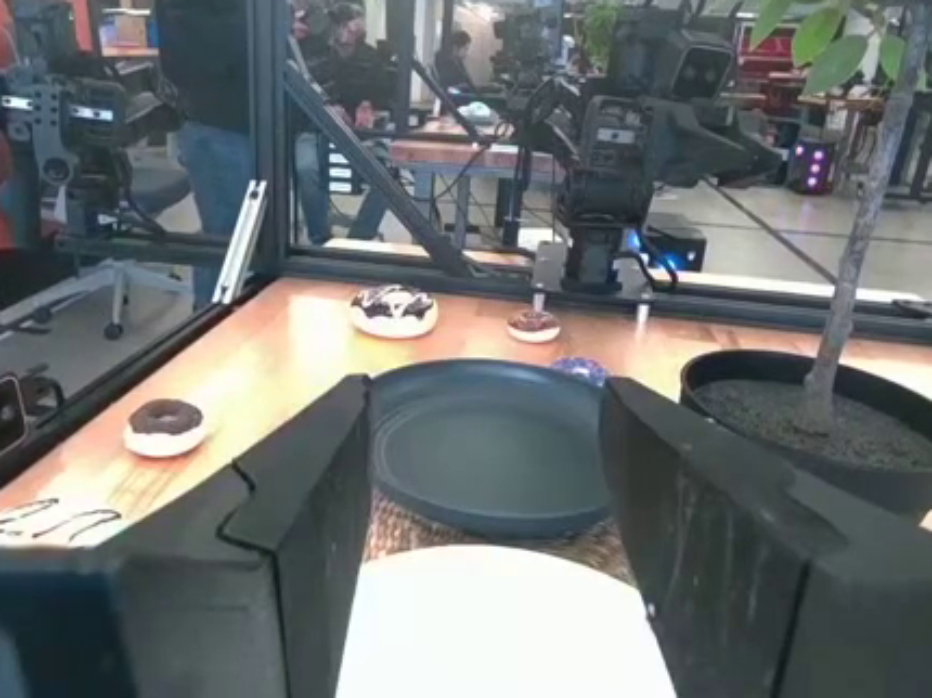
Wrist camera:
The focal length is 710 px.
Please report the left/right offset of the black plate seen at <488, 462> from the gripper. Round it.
right: 3 cm
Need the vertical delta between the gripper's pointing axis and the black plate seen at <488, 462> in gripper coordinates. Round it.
down: 19 cm
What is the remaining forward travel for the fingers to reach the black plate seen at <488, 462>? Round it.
approx. 28 cm
